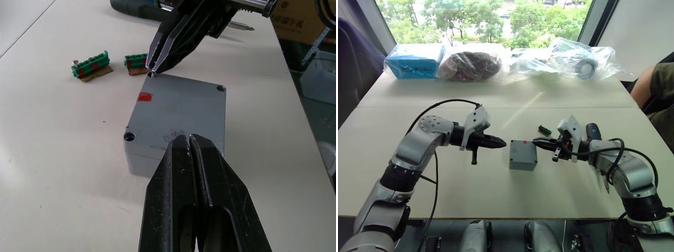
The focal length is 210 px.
Question: What's the depth to the closed grey square box at <177, 118>? Reply in plain English.
Answer: From where the picture was taken, the closed grey square box at <177, 118> is about 0.157 m away.

Question: How far away from the viewer does point <102, 157> sit? Reply in plain English.
Answer: The range from the camera to point <102, 157> is 0.194 m.

Question: Compute the depth of point <159, 47> in camera coordinates. Reply in plain English.
Answer: Measured from the camera, point <159, 47> is 0.167 m away.

